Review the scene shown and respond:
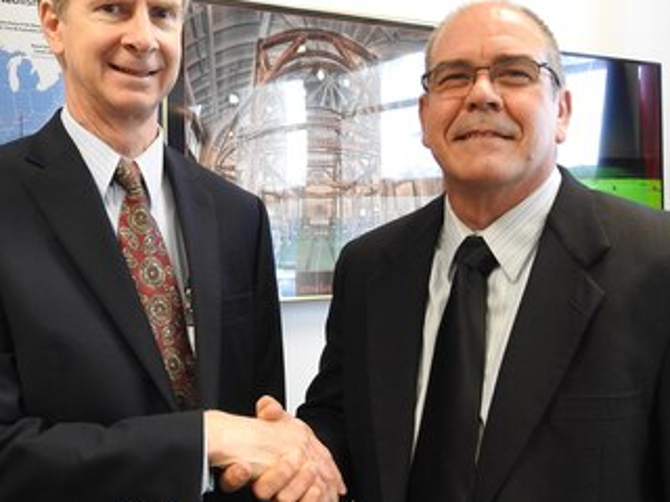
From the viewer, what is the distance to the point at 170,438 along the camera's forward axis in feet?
3.92

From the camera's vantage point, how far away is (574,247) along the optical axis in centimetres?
128

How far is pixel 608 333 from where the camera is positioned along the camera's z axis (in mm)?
1224

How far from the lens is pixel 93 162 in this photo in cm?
134

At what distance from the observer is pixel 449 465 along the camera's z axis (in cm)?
127

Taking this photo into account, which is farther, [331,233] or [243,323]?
[331,233]

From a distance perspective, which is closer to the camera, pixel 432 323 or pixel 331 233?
pixel 432 323

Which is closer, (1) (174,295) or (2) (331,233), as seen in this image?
(1) (174,295)

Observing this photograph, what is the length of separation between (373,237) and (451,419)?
1.33ft

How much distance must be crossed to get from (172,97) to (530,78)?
2.74ft

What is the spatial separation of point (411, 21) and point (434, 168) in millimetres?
379

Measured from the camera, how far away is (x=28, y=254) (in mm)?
1242

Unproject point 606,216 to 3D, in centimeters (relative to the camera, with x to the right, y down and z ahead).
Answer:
(40, -5, 132)

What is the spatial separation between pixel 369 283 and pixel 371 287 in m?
0.01

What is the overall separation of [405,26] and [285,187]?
0.53 metres

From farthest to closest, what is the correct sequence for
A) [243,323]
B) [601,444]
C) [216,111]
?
[216,111] → [243,323] → [601,444]

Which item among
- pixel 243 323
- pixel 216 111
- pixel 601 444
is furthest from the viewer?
pixel 216 111

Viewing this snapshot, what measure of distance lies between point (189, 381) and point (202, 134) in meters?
0.73

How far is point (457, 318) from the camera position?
4.34ft

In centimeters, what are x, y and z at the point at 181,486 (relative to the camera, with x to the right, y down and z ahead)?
(-21, 32, 120)

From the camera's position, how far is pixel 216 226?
1460 mm

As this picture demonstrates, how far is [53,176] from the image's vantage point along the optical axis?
130 centimetres

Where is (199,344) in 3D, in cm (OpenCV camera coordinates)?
(-21, 14, 134)
